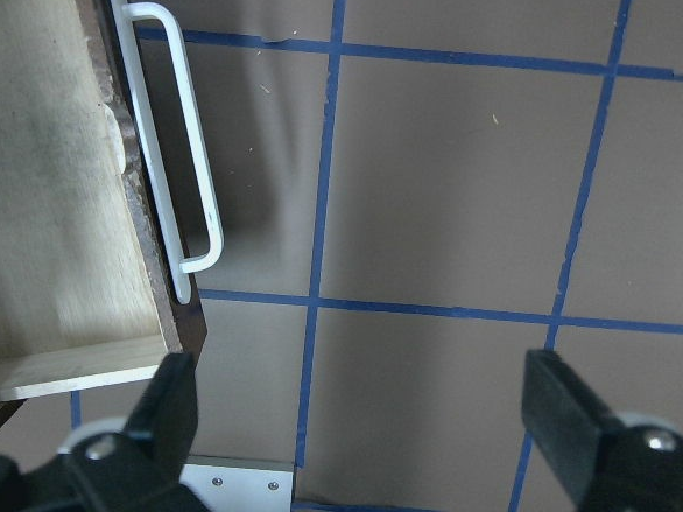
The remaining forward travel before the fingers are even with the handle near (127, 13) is 0.181 meters.
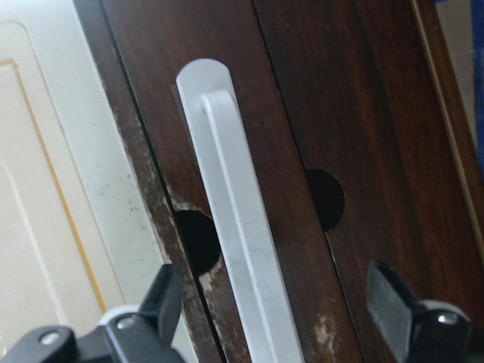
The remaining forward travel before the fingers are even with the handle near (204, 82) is 0.046 meters.
